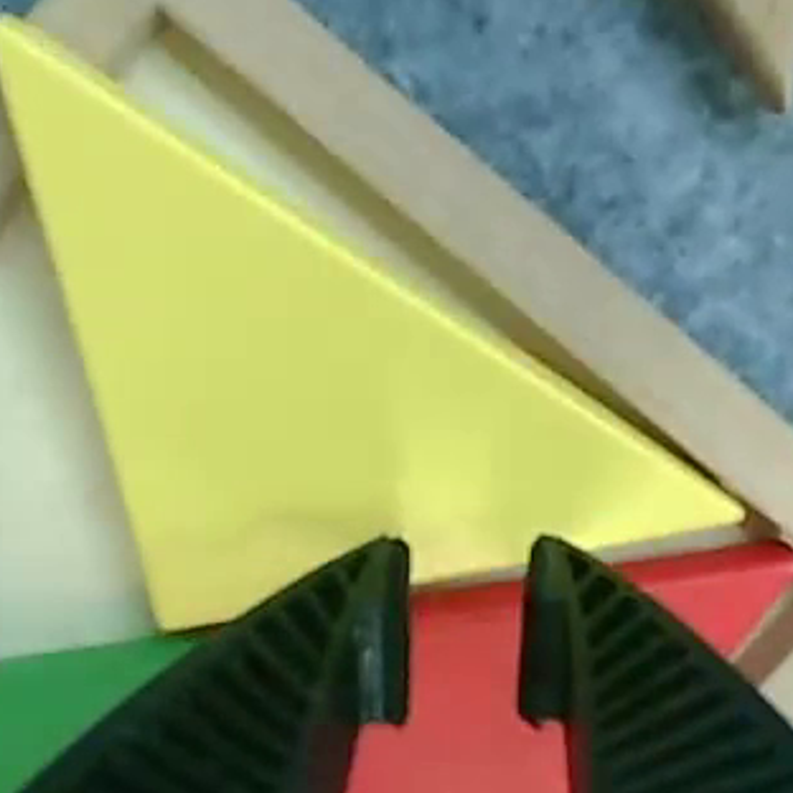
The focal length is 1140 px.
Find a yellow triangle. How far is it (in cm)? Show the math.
Location: (293, 407)
Edge pixels: (150, 592), (367, 263)
Span in the image = sqrt((367 - 150)^2 + (592 - 263)^2) = 394 px
True span: about 4.5 cm
Depth = focal length * true span / span in the image = 1140 * 4.5 / 394 = 13.0 cm
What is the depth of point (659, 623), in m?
0.105
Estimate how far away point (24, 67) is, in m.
0.112
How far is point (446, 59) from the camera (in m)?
0.127
